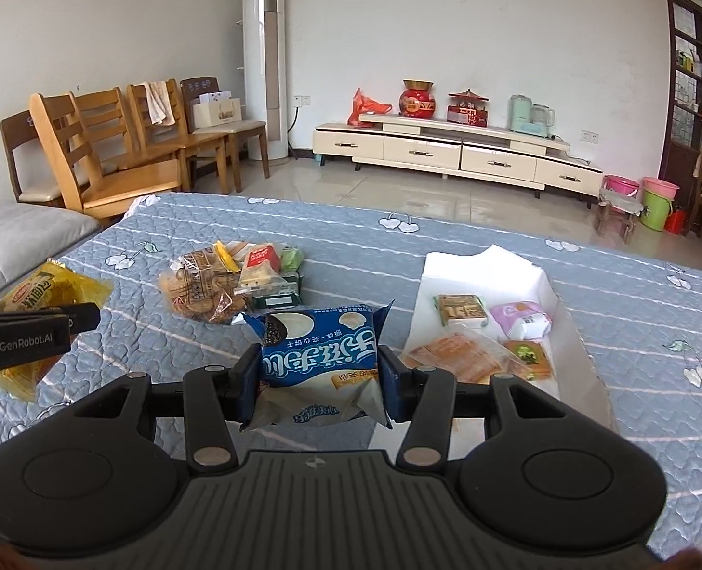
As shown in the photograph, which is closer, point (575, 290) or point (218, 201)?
point (575, 290)

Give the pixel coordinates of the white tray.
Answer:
(479, 260)

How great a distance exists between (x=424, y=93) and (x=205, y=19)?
182.4 cm

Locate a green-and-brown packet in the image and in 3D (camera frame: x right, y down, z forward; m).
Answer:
(462, 309), at (0.123, 0.027, 0.381)

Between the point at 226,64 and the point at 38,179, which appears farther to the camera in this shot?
the point at 226,64

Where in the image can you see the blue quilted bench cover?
[436, 244]

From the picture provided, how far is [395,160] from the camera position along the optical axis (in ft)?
8.568

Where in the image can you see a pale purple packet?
[523,320]

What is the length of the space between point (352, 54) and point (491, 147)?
4.422 feet

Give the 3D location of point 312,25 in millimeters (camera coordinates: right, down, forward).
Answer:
(-274, -2189, 2435)

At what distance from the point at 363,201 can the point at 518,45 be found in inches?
70.23

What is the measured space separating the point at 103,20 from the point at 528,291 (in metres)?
2.480

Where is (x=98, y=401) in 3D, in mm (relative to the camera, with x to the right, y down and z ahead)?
(-59, 29, 66)

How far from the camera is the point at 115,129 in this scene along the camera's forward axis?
1618 mm

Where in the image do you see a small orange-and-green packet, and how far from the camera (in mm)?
(530, 357), 317 mm

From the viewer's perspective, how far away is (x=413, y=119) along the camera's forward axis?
2.447m

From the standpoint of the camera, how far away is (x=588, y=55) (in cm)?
188.8

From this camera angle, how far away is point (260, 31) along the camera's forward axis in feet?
7.521

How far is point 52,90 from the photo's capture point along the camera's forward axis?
3.946 feet

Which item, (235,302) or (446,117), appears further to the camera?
(446,117)

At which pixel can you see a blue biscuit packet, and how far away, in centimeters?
(320, 346), 12.7 centimeters

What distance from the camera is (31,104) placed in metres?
0.680

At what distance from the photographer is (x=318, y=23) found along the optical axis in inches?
95.14
